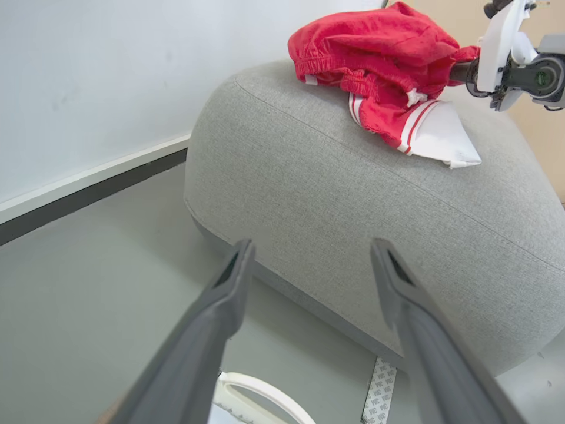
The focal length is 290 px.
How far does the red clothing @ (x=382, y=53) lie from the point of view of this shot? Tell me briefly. From where the picture was taken, the red clothing @ (x=382, y=53) is about 338 millimeters away.
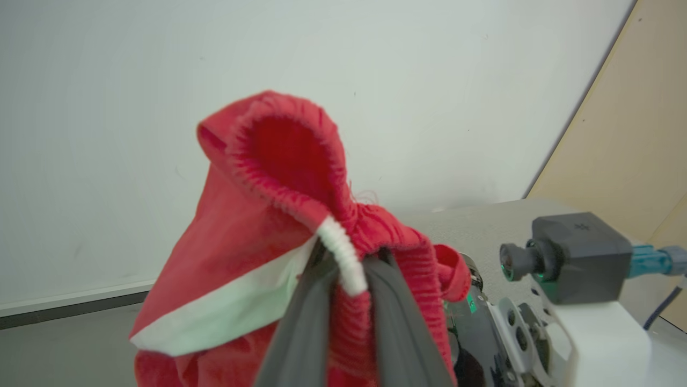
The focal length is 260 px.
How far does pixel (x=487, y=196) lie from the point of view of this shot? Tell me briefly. From where the picture was taken, pixel (x=487, y=196) is about 1320 millimeters away.
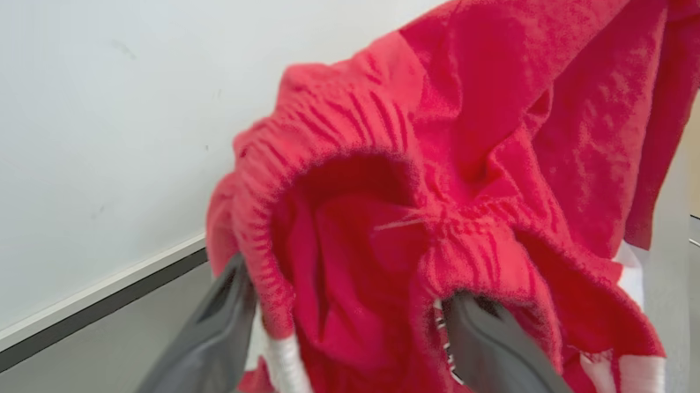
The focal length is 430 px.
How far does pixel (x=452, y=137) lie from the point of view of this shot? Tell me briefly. From where the picture was taken, pixel (x=452, y=137) is about 137 millimeters away.
